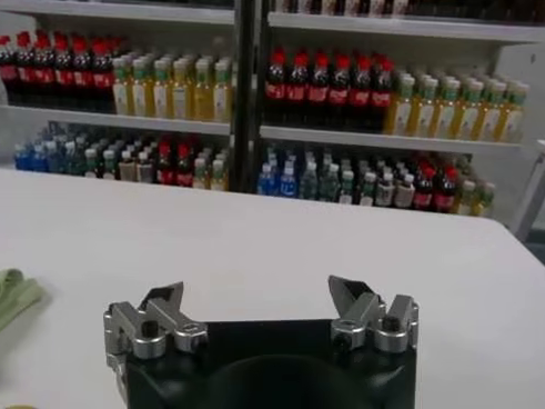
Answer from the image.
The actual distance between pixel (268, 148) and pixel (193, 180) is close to 34cm.
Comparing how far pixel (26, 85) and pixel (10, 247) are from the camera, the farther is pixel (26, 85).
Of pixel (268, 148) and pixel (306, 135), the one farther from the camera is pixel (268, 148).
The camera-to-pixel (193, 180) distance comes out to 139cm.
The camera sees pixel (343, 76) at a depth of 124cm.
